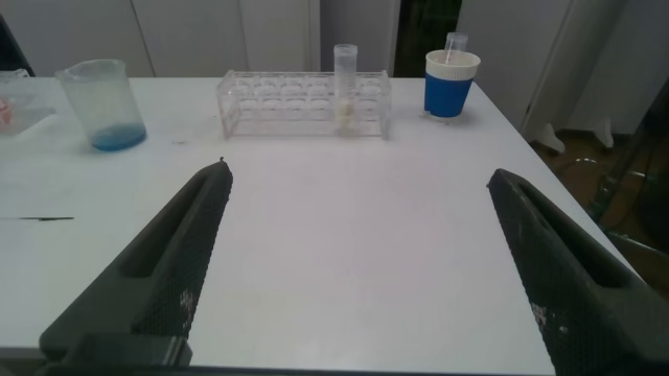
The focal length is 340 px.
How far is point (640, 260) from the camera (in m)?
1.151
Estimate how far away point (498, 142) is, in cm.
47.6
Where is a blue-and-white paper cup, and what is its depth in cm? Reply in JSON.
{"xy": [450, 77], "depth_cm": 48.3}
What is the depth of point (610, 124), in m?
1.747
